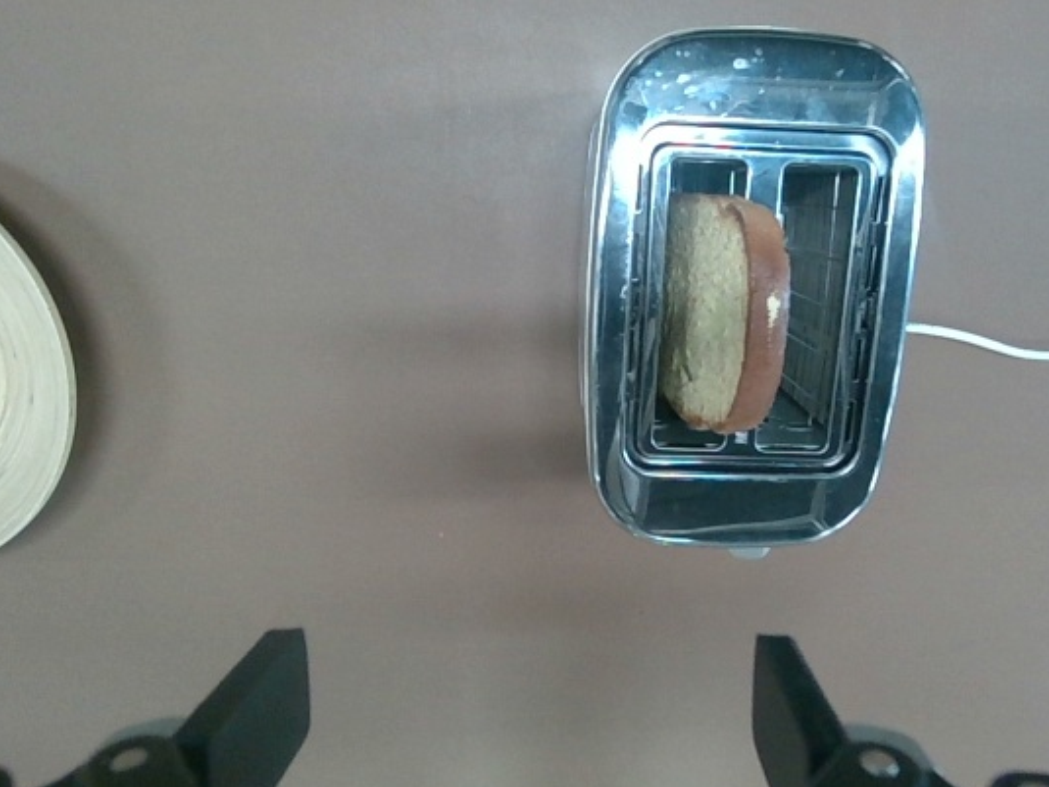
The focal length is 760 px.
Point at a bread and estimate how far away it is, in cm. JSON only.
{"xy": [726, 275], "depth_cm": 32.4}
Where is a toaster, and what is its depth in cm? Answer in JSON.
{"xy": [795, 122], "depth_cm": 34.0}
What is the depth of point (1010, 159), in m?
0.528
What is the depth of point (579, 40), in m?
0.501
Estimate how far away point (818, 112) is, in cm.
33.9
